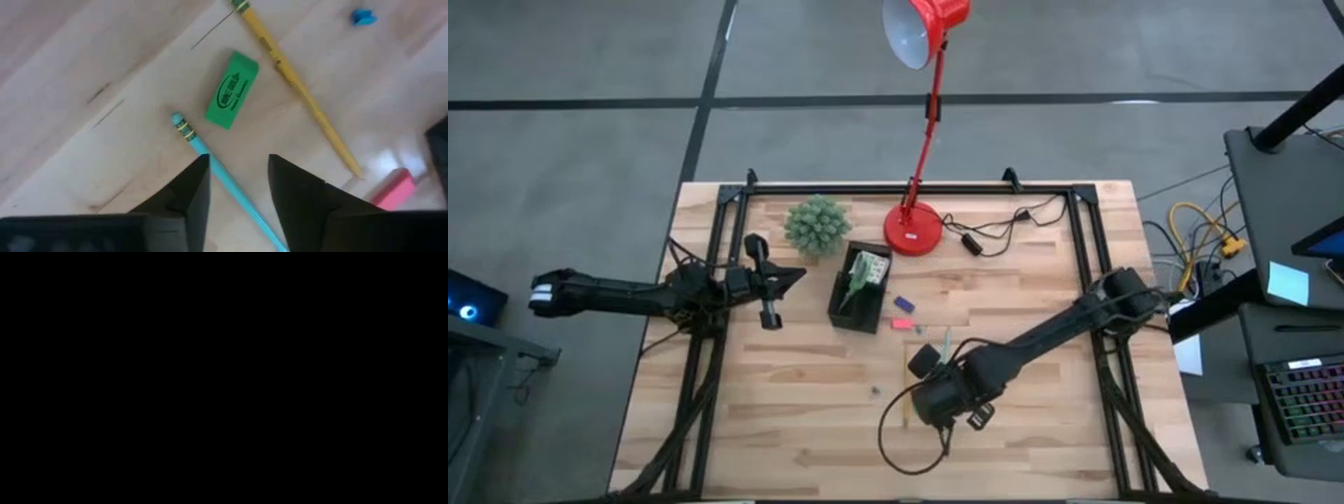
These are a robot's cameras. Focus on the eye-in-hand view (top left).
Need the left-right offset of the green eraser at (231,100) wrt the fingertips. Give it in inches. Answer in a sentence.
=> The left/right displacement of the green eraser at (231,100) relative to the tool tip is 0.2 inches to the left.
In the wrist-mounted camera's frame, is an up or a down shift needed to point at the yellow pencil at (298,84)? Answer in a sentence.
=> For the jaws to point directly at the yellow pencil at (298,84), the camera frame direction is up.
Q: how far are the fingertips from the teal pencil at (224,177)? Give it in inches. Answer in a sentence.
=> The gap from the gripper tips to the teal pencil at (224,177) is around 2.4 inches.
